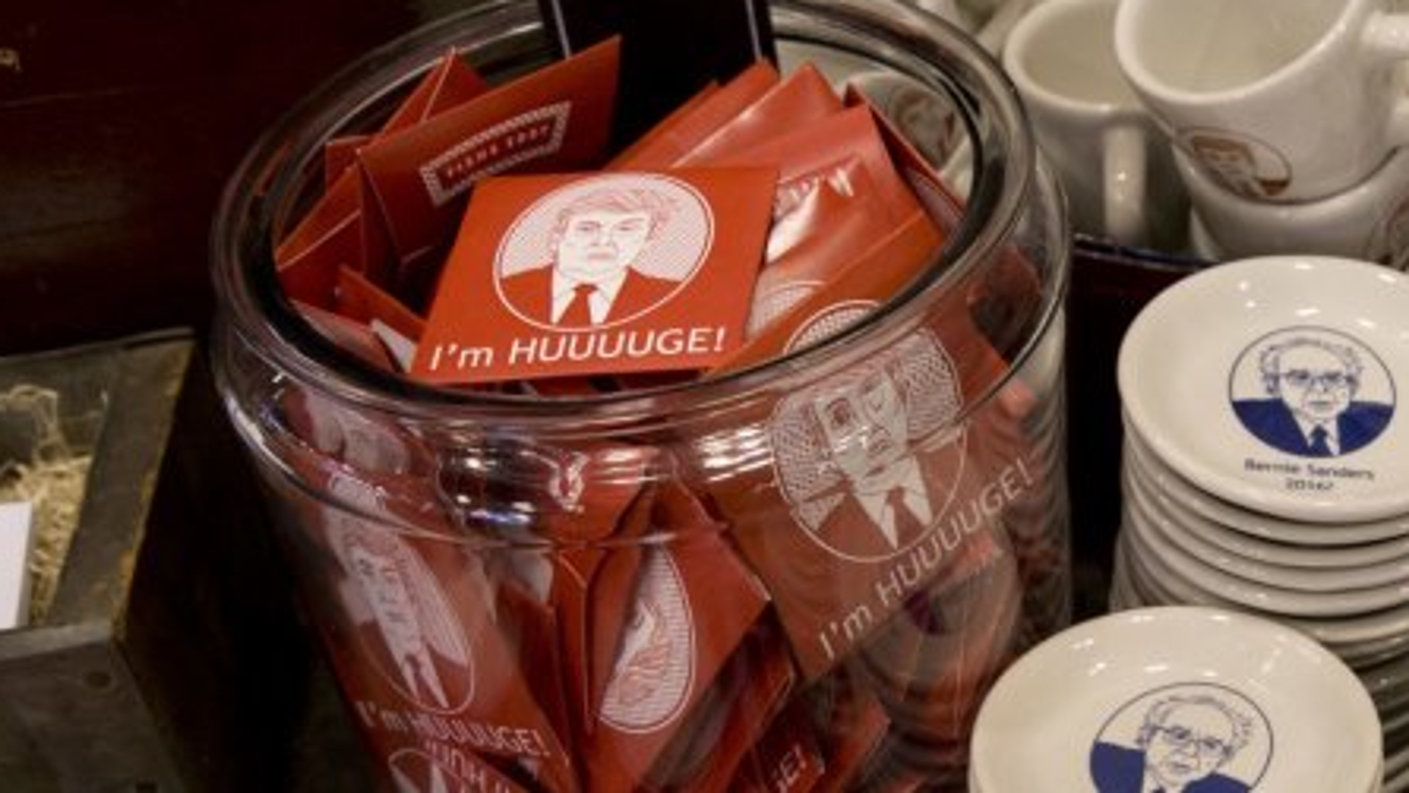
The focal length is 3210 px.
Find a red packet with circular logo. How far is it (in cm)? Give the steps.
Position in the image: (598, 276)
Endpoints: (428, 317), (766, 229)
Span in pixels = √((766 − 428)² + (317 − 229)²) = 349 px
Actual span ≈ 8.0 cm
Distance = focal length × actual span / span in pixels = 3210 × 8.0 / 349 = 73.6 cm
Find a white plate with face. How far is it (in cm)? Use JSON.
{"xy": [1315, 377], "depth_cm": 78.5}
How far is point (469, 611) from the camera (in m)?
0.748
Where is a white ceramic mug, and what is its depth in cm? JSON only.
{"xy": [1290, 48], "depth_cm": 85.9}
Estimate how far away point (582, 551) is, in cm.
72.6
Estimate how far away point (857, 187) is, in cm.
76.0
